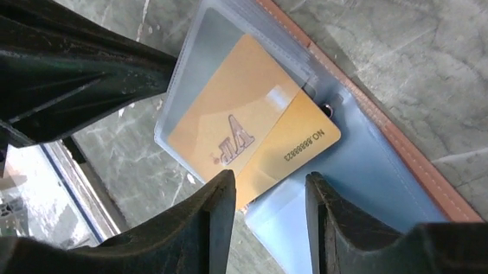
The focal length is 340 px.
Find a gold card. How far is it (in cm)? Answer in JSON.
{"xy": [253, 124], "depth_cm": 14.7}
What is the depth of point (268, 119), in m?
0.142
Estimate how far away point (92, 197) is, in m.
0.366
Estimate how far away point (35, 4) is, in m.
0.137
